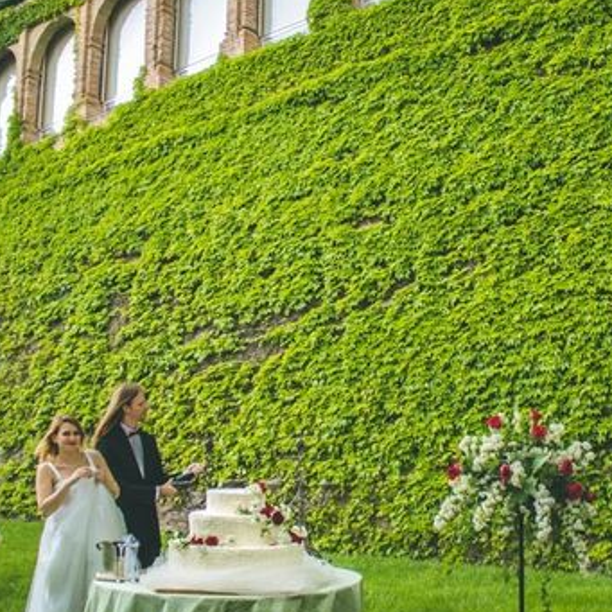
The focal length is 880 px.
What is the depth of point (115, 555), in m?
4.988
